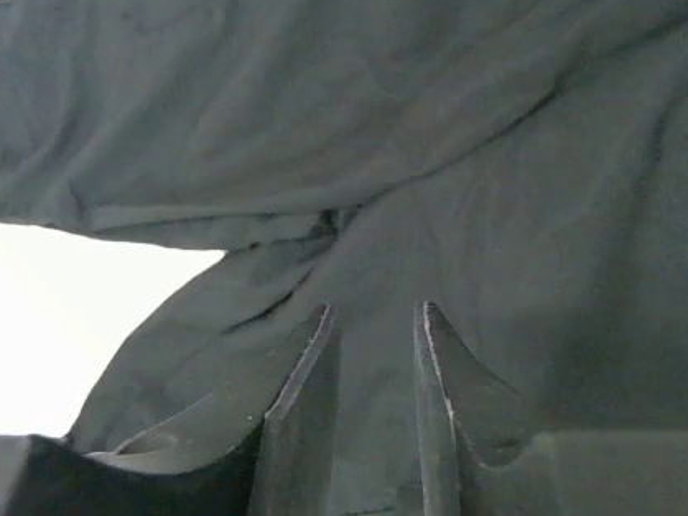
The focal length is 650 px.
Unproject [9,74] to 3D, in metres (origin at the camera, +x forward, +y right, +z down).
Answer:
(0.570, -0.284, -0.157)

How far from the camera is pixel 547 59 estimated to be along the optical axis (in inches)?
8.85

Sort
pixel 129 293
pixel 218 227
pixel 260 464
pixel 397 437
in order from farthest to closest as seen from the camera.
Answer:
pixel 129 293, pixel 218 227, pixel 397 437, pixel 260 464

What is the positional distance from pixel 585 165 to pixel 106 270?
0.40 meters

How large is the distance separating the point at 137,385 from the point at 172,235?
0.329 feet

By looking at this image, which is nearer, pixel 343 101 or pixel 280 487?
pixel 280 487

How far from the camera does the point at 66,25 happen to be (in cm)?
48.9

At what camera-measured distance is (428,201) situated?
0.28m

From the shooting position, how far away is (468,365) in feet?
0.34

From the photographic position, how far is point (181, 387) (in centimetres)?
40.9

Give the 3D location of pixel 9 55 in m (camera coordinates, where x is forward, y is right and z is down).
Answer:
(0.563, -0.281, -0.172)

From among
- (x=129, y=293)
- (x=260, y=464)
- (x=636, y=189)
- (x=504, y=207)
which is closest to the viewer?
(x=260, y=464)

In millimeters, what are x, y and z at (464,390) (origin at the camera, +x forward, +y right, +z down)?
(92, 17, 19)

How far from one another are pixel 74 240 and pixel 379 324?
0.34 meters

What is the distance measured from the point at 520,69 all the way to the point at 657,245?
0.08m

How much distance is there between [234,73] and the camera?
14.61 inches

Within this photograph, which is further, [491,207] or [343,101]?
[343,101]

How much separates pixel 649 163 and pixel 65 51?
1.445ft

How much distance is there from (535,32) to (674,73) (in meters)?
0.05

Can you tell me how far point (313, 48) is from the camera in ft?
1.07

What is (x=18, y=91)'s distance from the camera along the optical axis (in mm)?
563

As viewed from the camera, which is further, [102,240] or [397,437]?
[102,240]

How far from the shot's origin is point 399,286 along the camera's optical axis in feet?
0.96
